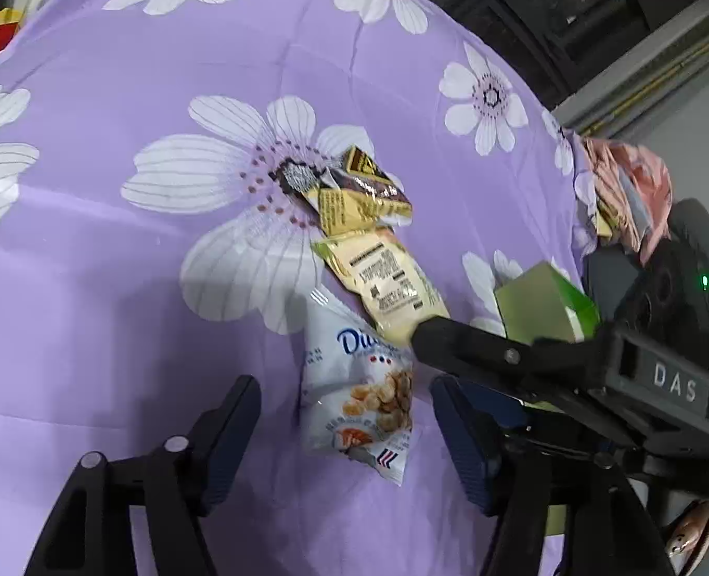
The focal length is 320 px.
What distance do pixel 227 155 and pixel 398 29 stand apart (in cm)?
40.3

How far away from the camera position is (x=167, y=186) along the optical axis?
16.0 centimetres

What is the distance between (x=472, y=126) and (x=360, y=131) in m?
0.303

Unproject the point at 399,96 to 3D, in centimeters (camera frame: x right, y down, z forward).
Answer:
(7.1, -30.5, 43.7)

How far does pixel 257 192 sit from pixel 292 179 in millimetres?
35

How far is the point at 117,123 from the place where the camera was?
0.153 m

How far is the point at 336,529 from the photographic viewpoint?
11.9cm

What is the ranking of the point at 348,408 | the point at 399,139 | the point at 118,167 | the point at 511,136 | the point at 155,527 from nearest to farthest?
1. the point at 155,527
2. the point at 348,408
3. the point at 118,167
4. the point at 399,139
5. the point at 511,136

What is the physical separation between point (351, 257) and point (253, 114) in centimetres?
16.4

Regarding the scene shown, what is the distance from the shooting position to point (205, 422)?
3.14 inches

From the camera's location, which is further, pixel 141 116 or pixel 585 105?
pixel 585 105

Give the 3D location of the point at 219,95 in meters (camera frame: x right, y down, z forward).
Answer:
(-0.119, -0.173, 0.228)

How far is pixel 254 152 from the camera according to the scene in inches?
8.55

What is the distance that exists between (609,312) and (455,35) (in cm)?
81.3

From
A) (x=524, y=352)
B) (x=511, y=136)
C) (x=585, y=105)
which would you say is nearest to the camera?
(x=524, y=352)

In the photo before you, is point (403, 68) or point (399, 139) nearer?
point (399, 139)

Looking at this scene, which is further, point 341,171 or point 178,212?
point 341,171

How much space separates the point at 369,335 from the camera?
0.472ft

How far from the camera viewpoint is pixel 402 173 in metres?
0.339

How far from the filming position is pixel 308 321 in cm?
14.3

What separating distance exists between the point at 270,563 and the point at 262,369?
94 millimetres

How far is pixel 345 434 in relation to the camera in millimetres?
116

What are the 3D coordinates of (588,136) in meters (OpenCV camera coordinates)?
(1.028, -0.680, 1.004)
